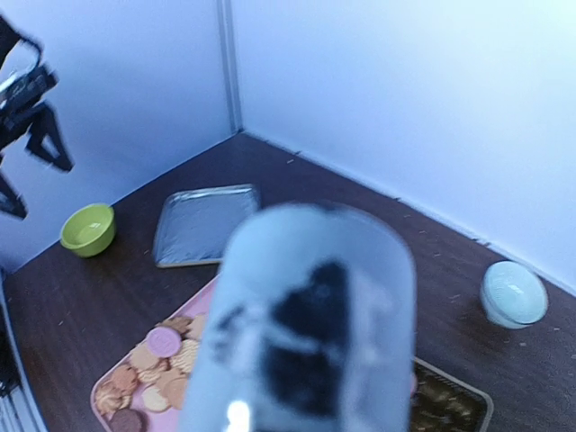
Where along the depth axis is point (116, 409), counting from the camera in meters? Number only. 0.28
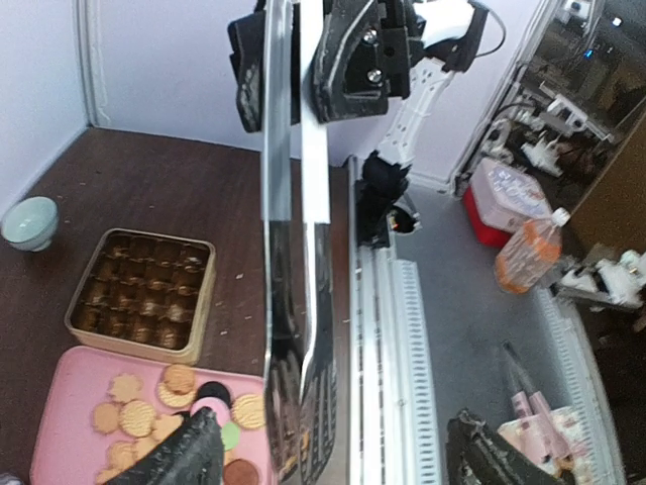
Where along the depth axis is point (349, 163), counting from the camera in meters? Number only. 0.83
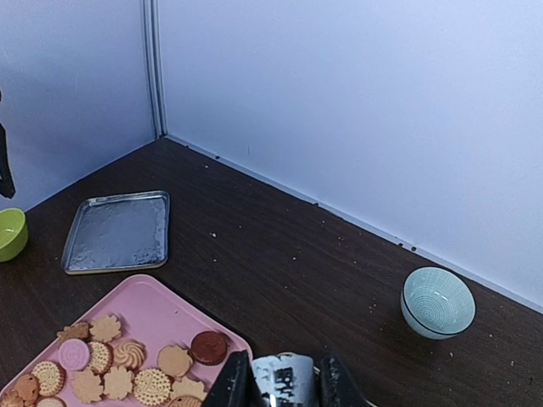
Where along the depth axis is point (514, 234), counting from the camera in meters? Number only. 0.39
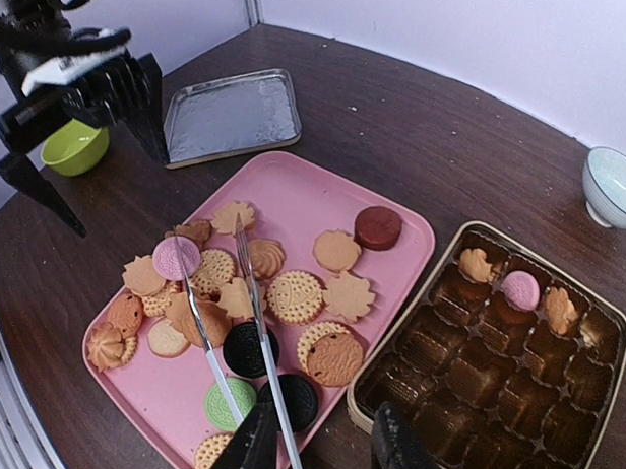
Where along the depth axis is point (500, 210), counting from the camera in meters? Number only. 0.34
